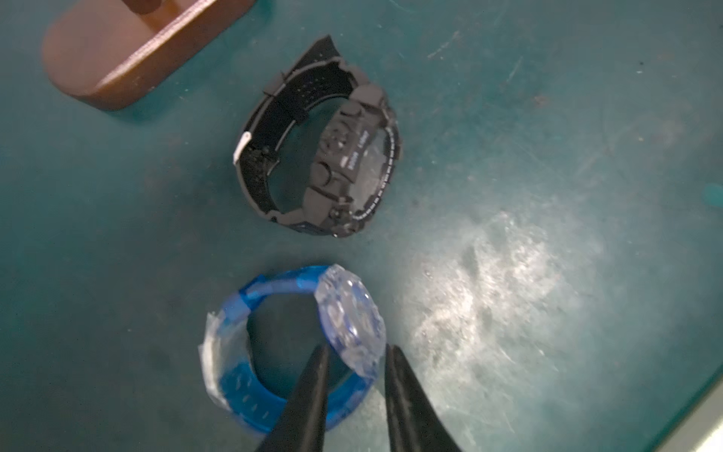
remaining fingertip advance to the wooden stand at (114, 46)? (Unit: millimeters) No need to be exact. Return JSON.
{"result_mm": 87}

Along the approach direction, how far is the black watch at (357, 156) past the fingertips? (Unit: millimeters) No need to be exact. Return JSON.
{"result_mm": 22}

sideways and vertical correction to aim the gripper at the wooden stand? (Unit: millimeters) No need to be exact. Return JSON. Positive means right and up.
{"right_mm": -121, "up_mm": 103}

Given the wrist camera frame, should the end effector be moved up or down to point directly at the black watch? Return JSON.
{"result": "up"}

